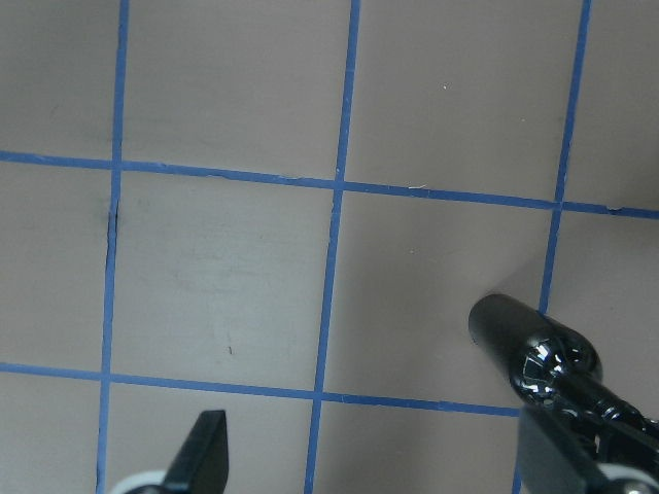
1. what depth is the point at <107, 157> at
about 51.2 centimeters
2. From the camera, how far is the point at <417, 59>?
about 50.3 centimeters
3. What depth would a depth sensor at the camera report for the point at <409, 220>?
about 52.1 centimeters
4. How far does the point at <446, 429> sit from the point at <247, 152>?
about 38.4 centimeters
